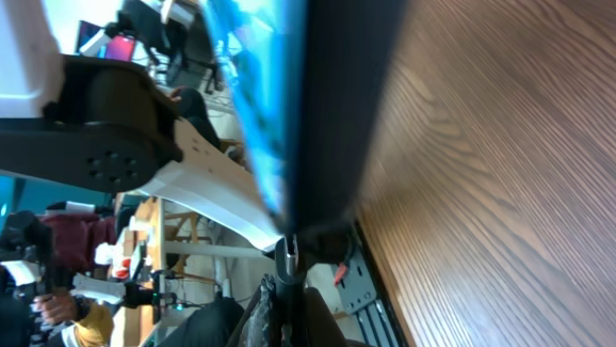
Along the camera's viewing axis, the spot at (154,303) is one hundred twenty-four centimetres out.
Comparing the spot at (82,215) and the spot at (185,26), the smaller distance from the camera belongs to the spot at (82,215).
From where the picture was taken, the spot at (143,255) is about one hundred fifty centimetres away.
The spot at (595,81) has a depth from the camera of thirty-four centimetres.
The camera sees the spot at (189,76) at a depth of three hundred twenty-one centimetres.
